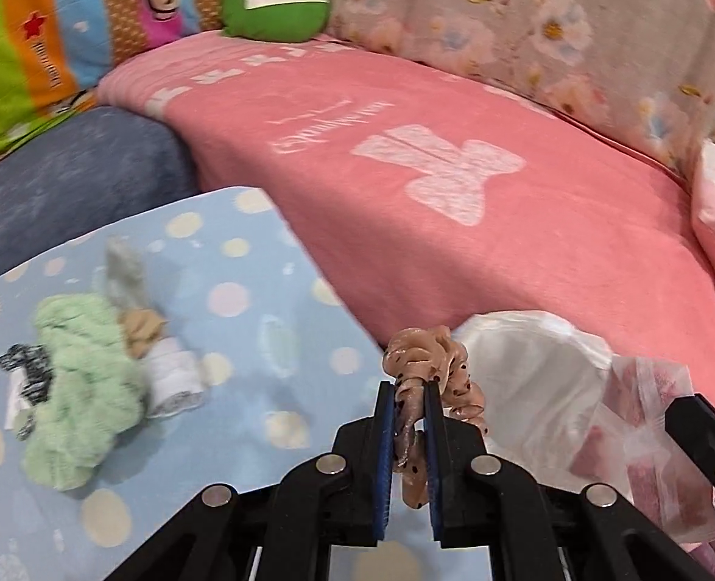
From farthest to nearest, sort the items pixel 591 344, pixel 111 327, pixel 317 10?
1. pixel 317 10
2. pixel 591 344
3. pixel 111 327

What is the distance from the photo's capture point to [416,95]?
2.444ft

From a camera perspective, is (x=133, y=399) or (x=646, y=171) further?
(x=646, y=171)

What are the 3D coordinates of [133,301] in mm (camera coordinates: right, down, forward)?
(-215, 10, 311)

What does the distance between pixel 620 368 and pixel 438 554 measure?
0.697 feet

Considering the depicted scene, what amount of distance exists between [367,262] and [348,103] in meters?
0.357

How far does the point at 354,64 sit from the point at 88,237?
30.08 inches

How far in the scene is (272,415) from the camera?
31.2 cm

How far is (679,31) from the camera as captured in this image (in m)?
0.458

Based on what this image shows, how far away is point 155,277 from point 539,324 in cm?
44.8

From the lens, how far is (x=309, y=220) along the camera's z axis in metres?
0.540

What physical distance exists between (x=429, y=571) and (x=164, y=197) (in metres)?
0.794

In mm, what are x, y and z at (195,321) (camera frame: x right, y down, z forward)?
(-170, 32, 364)

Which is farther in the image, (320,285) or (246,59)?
(246,59)

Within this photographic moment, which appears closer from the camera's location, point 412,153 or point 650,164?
point 412,153

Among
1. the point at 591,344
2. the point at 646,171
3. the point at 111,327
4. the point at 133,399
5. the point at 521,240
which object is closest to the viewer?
the point at 133,399

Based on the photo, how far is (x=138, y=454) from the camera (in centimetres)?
26.6

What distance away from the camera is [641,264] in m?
0.452

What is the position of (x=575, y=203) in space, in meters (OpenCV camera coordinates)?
(0.358, -0.149, 0.535)

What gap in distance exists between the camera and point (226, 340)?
0.356m

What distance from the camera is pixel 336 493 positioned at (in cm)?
7.6

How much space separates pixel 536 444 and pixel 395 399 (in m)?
0.432

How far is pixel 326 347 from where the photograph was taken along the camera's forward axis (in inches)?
14.38
